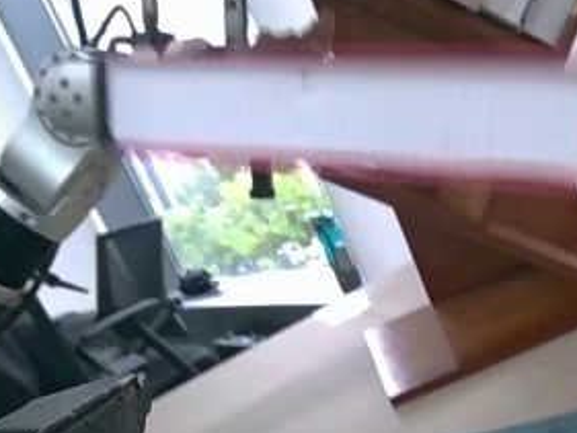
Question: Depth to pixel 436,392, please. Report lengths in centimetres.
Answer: 53.3 centimetres

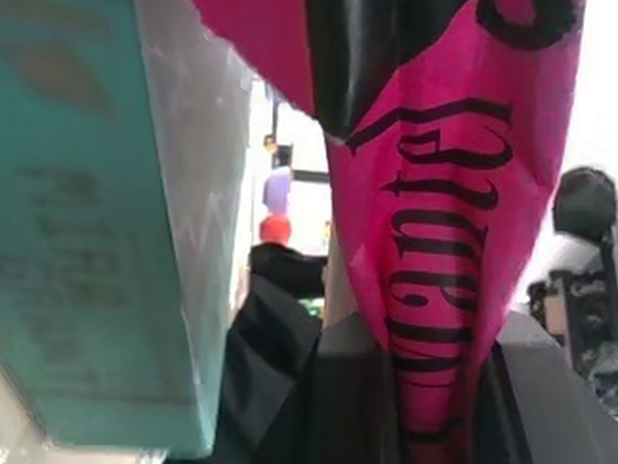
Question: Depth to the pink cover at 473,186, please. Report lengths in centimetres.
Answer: 6.3 centimetres

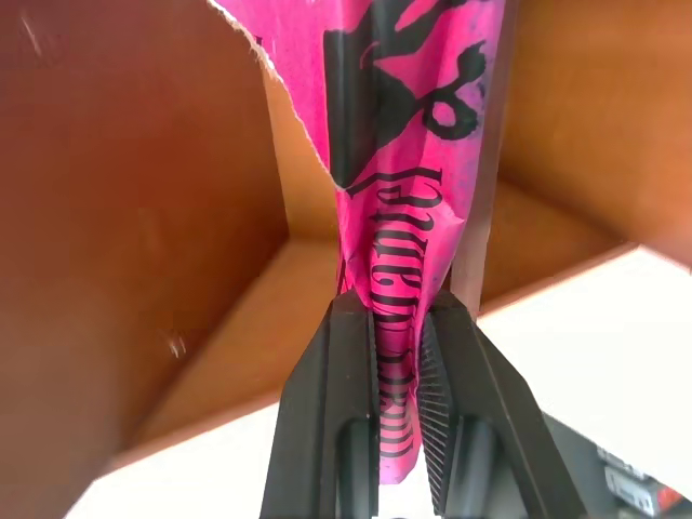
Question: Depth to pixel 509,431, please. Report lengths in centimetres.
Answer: 6.0 centimetres

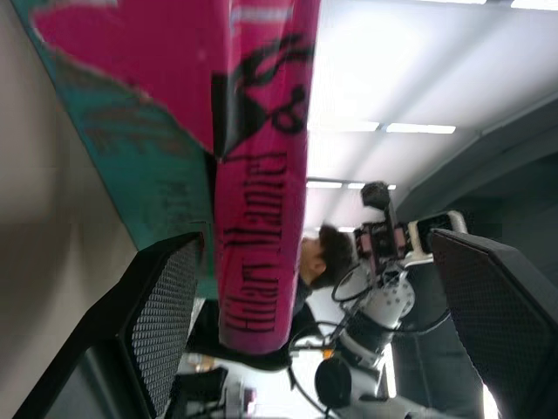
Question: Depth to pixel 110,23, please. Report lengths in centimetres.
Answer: 6.7 centimetres

